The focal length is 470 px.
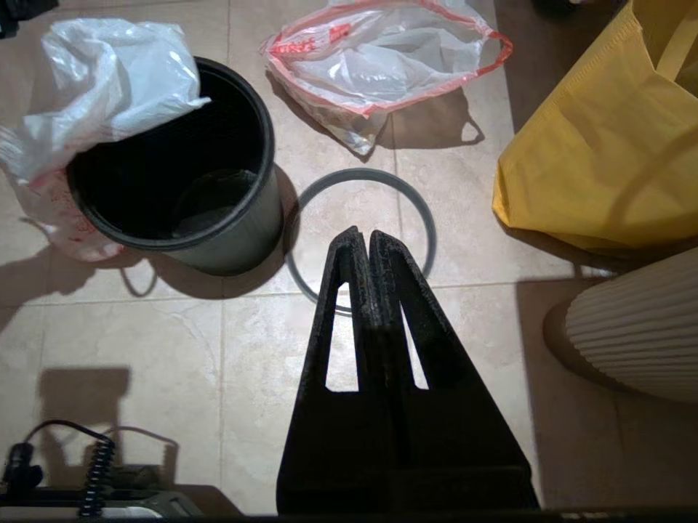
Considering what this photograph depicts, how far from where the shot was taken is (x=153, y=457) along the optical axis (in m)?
0.72

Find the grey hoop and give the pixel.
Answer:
(421, 208)

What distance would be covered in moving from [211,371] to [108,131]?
15.69 inches

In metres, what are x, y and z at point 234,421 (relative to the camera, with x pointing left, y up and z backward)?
(0.180, -0.249, -0.727)

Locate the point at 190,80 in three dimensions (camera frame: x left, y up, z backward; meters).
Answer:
(0.177, 0.200, -0.518)

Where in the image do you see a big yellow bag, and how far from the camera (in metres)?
(629, 145), 0.539 metres

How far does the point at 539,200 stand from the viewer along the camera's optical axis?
690mm

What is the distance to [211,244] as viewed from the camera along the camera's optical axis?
561 mm

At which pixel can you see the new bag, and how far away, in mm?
(375,57), 728 mm

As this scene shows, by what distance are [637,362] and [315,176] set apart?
0.54 metres

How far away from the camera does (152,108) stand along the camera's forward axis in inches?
20.21

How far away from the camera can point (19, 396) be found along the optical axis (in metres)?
0.74

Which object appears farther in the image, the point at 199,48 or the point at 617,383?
the point at 199,48

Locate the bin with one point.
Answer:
[230,248]

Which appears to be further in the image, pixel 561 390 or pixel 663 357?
pixel 561 390

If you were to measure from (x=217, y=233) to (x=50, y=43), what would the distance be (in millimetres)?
293

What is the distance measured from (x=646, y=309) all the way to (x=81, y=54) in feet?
2.22

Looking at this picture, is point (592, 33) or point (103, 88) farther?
point (592, 33)

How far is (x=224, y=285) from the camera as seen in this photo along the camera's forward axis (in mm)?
779

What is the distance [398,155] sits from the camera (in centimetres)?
82.2

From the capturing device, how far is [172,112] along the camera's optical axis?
51.8 centimetres

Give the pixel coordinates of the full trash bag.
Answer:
(105,79)
